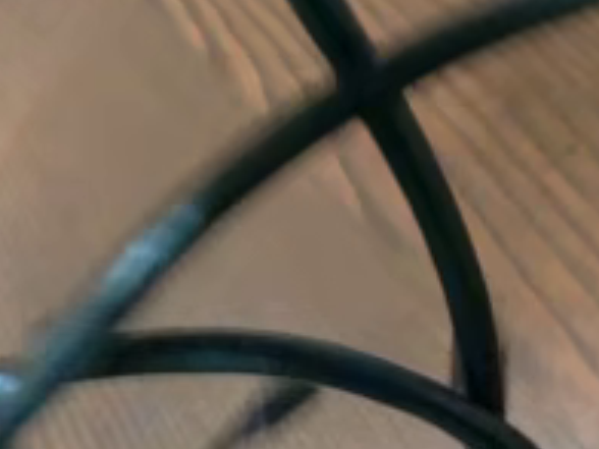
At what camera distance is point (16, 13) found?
1.949 feet

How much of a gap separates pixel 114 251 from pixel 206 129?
2.85 inches

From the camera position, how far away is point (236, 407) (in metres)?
0.40

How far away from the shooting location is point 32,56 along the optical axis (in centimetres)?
57.0

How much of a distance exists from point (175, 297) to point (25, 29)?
222 millimetres

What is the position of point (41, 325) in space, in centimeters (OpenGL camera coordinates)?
(-12.2, -4.9, -49.3)

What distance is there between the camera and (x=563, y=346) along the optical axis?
0.32 meters

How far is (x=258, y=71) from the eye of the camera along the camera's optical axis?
1.494ft

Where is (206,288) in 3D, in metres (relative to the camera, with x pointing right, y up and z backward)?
(-0.038, -0.028, -0.433)

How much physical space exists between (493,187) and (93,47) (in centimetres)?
26.4

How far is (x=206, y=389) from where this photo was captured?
41.6 cm

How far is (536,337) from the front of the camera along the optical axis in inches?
12.98

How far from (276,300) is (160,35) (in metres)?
0.17

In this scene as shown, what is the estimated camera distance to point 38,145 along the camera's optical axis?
540mm

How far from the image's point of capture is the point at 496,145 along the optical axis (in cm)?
36.4

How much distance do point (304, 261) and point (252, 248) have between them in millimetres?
30

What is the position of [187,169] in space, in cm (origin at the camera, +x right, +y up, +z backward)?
(-4.9, 2.5, -46.4)
